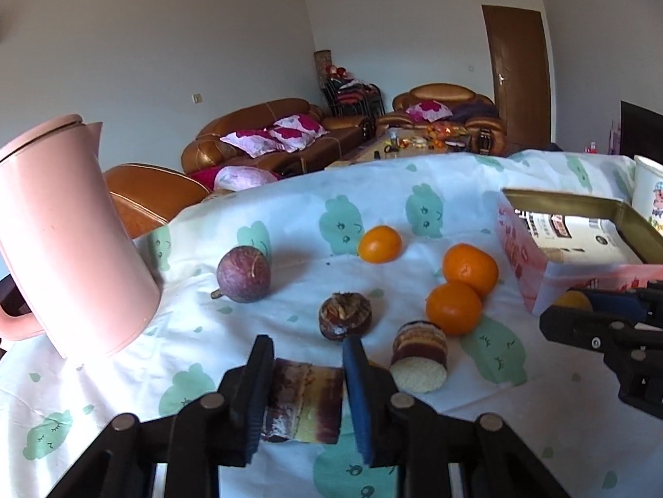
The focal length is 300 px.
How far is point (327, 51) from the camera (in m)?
3.690
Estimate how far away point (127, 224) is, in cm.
102.2
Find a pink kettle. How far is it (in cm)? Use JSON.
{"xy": [84, 280], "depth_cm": 20.5}
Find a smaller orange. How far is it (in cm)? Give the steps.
Position in the image: (382, 242)
Endpoints: (380, 226), (380, 263)
Span in the image = 263 - 226 = 37 px
Actual span: about 3.4 cm
Depth = focal length * actual span / span in the image = 300 * 3.4 / 37 = 27.6 cm
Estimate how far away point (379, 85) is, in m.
3.706
